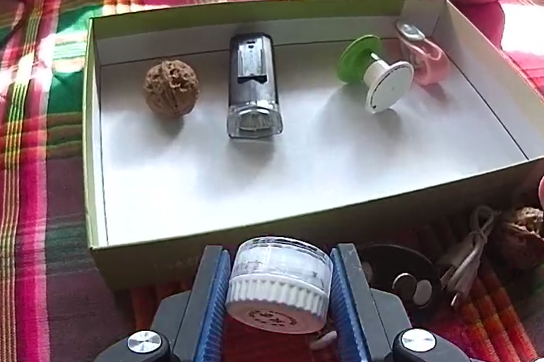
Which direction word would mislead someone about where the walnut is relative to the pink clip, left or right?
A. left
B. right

B

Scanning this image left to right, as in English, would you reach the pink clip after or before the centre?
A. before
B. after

B

